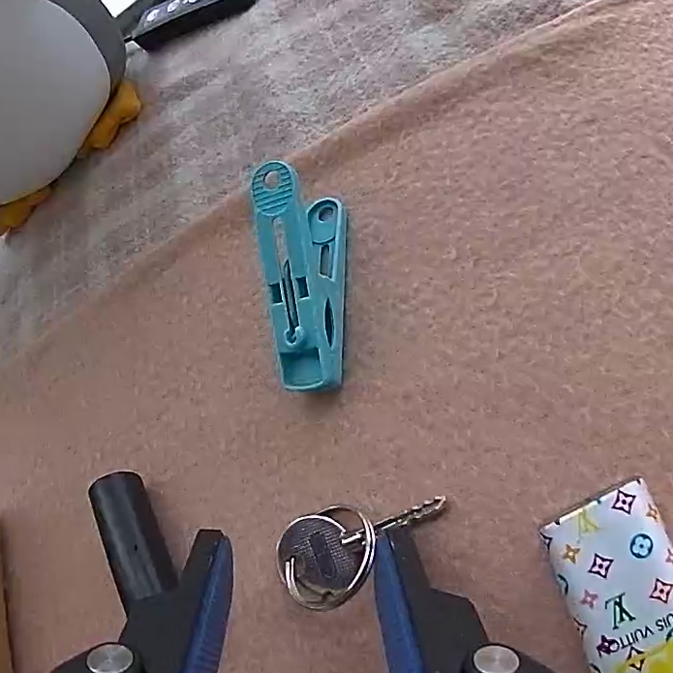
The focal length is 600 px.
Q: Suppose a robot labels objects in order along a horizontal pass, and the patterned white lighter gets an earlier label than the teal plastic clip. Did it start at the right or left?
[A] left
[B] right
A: B
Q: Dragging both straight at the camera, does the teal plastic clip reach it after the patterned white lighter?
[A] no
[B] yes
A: B
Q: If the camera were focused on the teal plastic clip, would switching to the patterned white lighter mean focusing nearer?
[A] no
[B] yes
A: B
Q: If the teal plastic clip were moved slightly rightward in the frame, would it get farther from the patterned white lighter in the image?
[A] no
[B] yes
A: A
